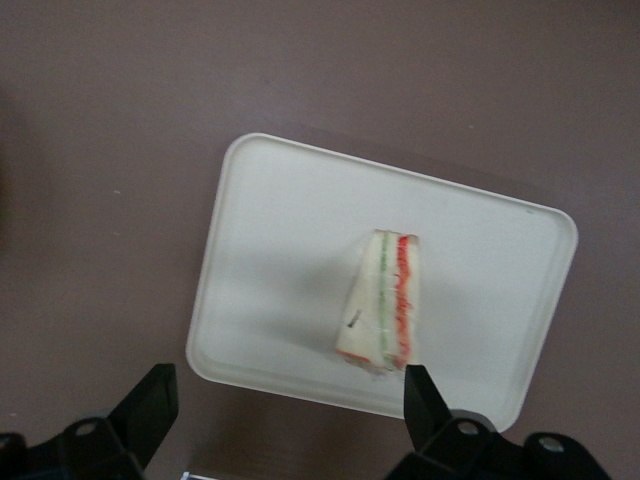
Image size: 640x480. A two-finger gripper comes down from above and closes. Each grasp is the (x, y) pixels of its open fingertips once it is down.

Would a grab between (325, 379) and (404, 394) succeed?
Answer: No

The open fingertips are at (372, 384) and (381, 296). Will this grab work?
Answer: No

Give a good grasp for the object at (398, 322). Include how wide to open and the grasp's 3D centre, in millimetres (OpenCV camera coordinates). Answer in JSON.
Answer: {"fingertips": [[342, 297], [427, 328]], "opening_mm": 88, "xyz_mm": [60, 65, 369]}

